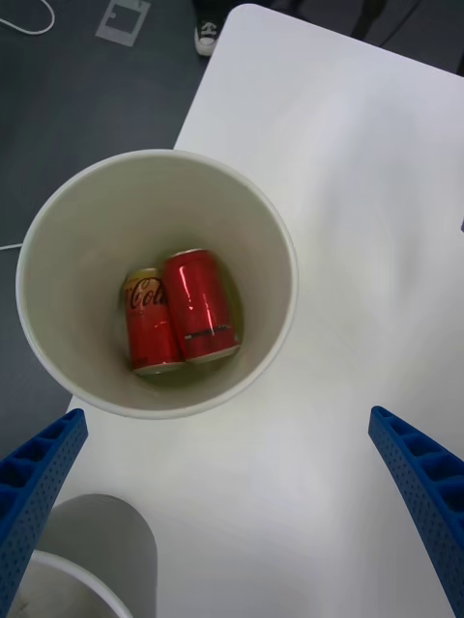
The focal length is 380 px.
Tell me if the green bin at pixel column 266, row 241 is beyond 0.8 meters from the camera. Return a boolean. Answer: false
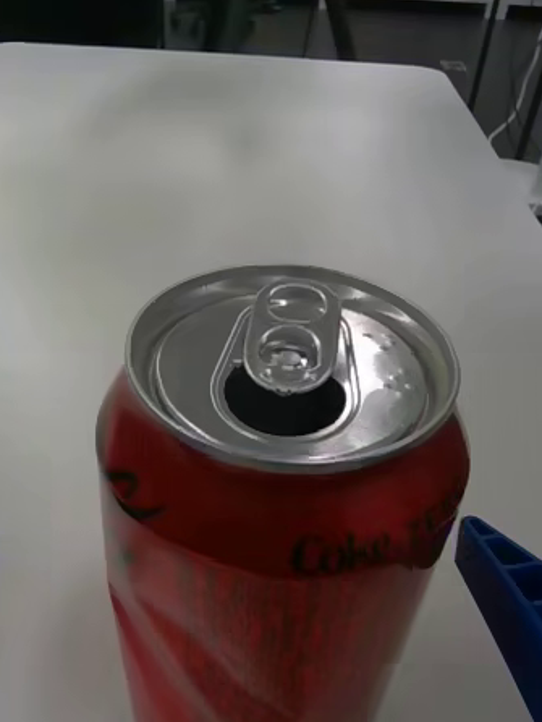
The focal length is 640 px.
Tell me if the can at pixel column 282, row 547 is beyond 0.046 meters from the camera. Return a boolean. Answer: true
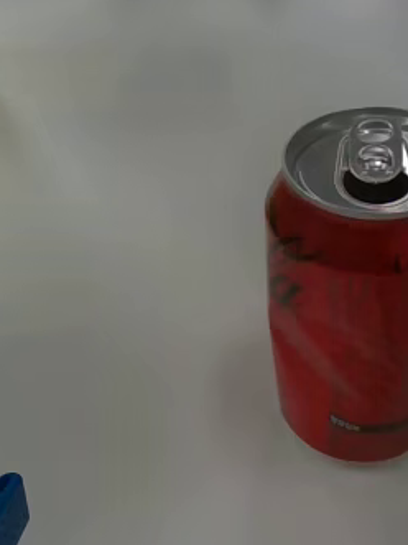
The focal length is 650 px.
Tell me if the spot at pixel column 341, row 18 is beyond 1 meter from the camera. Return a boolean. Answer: false
